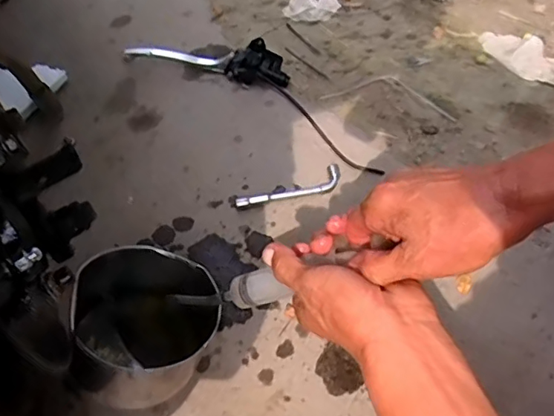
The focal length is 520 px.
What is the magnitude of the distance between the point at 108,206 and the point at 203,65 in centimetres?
24.2

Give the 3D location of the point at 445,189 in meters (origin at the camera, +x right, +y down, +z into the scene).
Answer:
(0.107, -0.012, 0.332)

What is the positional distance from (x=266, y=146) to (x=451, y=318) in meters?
0.310

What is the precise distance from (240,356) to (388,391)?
0.868 feet

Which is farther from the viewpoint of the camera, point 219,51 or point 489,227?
point 219,51

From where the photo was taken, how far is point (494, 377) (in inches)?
21.57

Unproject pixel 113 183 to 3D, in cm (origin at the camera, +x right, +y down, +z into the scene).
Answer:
(-20.5, -3.0, 65.6)

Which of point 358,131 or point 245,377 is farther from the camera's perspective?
point 358,131

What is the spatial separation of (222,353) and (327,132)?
31.1 centimetres

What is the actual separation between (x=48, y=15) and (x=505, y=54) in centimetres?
68.9

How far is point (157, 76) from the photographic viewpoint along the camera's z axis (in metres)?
0.743

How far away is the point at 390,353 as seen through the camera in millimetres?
332

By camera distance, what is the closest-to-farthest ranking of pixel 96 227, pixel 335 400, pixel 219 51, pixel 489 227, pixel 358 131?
pixel 489 227 < pixel 335 400 < pixel 96 227 < pixel 358 131 < pixel 219 51

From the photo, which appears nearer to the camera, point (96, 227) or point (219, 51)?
point (96, 227)

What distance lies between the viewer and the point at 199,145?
68.6 centimetres

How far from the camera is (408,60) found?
766mm

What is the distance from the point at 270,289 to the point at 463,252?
17.5cm

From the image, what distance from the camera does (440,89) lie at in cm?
73.5

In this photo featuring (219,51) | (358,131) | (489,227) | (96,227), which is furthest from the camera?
(219,51)

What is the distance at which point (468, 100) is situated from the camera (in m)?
0.727

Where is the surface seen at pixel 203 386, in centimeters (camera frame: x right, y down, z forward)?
(-7.7, 18.7, 54.7)

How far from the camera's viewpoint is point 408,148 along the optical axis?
2.252 ft

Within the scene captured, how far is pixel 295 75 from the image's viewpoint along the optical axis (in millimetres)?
757
